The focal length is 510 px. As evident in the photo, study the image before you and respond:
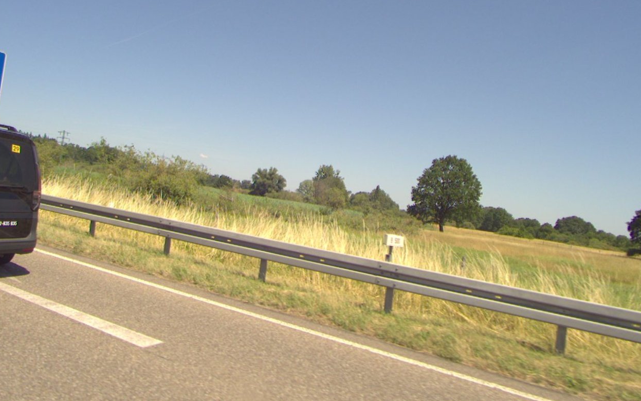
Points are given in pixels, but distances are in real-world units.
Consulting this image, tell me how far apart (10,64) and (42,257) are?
16570mm

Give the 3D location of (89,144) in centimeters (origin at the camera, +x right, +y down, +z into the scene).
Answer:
(-2643, -606, 5637)

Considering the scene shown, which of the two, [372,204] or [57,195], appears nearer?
[57,195]

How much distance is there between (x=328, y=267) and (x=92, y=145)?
56.5 metres

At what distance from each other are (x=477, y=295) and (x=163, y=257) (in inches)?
196

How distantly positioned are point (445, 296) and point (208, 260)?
4.67m

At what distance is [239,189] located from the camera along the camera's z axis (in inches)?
2416

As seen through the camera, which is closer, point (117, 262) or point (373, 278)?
point (373, 278)

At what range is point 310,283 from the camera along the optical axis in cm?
885

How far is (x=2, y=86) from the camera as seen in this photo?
18.0 metres

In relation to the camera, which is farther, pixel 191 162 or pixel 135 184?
pixel 191 162

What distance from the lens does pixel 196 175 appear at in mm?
45426

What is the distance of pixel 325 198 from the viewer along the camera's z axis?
245ft

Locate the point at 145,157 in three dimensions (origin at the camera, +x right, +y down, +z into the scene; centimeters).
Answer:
(-1461, -343, 4159)

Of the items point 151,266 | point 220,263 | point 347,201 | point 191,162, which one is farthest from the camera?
point 347,201

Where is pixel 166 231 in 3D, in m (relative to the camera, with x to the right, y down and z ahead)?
(-2.61, 0.50, 8.46)

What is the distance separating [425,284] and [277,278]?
265cm

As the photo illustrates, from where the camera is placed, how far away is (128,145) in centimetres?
6047

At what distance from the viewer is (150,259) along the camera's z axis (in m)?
8.03

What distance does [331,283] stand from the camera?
887cm

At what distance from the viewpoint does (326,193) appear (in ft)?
241

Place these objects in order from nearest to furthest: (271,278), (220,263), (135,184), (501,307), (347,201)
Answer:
(501,307), (271,278), (220,263), (135,184), (347,201)

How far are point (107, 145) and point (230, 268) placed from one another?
55.5 metres
